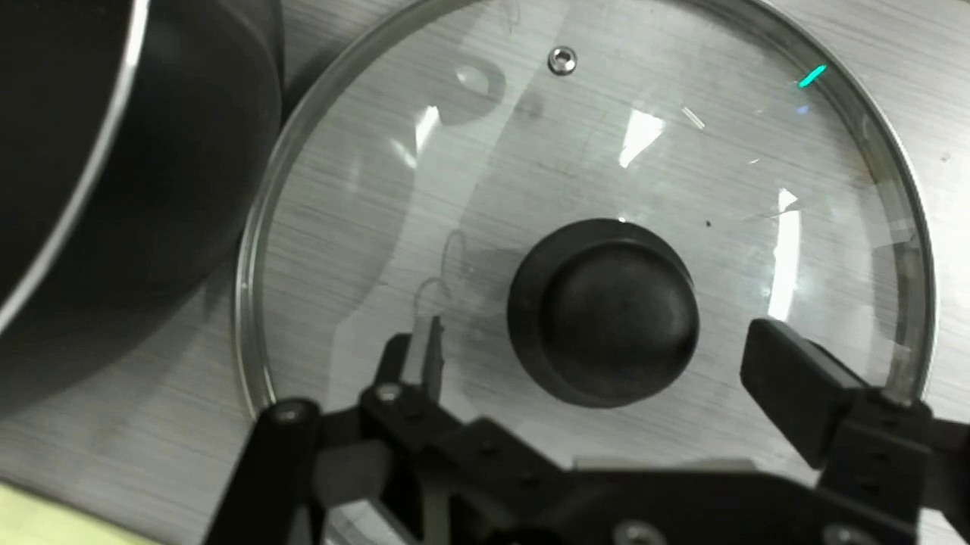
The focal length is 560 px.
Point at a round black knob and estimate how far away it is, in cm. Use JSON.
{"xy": [604, 319], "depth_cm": 17.1}
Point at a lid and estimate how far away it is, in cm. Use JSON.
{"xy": [597, 179], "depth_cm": 20.8}
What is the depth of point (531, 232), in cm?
20.9
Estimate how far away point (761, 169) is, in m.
0.208
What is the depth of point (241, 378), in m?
0.204
